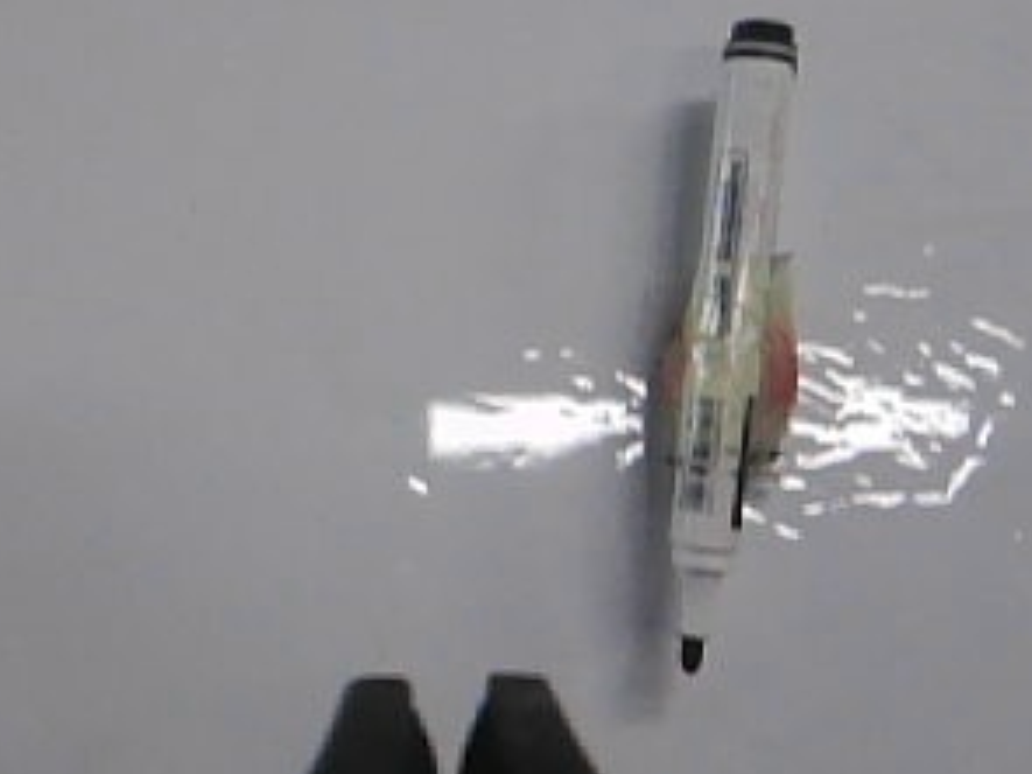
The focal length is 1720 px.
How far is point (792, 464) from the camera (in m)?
0.369
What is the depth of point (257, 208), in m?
0.363
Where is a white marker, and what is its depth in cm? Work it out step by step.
Location: (722, 327)
Opposite edges: (689, 670), (758, 23)
Size in the image = sqrt((758 - 689)^2 + (670 - 23)^2) = 651 px
Actual size: about 13.5 cm
Distance = focal length * actual size / size in the image = 1720 * 13.5 / 651 = 35.7 cm
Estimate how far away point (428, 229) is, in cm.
36.5
